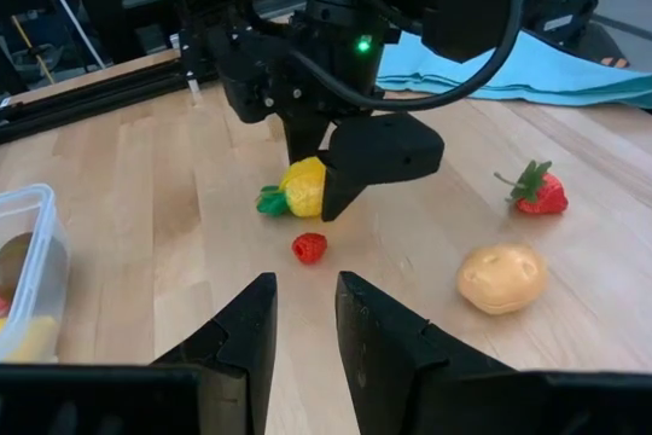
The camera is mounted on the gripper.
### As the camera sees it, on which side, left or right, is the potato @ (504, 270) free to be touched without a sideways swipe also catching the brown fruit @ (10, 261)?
Right.

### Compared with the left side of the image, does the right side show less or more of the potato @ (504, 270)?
More.

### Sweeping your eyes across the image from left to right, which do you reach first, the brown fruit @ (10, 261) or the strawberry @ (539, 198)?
The brown fruit.

